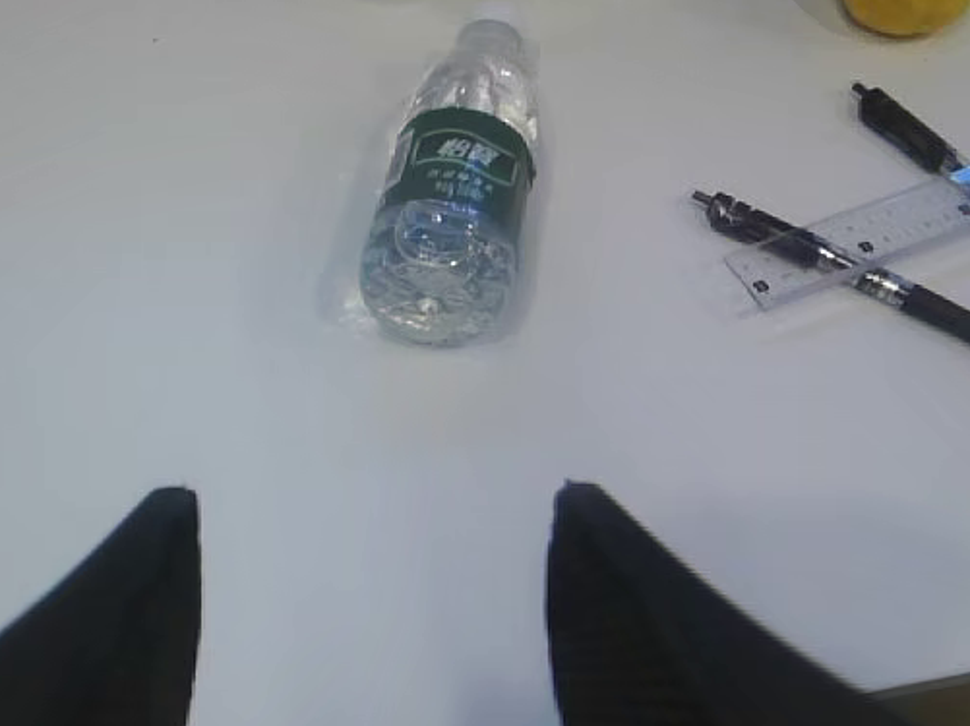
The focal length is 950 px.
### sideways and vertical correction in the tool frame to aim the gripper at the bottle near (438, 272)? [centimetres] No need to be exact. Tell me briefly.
It's 3 cm to the right and 5 cm down.

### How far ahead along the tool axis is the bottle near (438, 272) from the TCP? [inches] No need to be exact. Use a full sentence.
The axial distance from the jaws to the bottle near (438, 272) is 9 in.

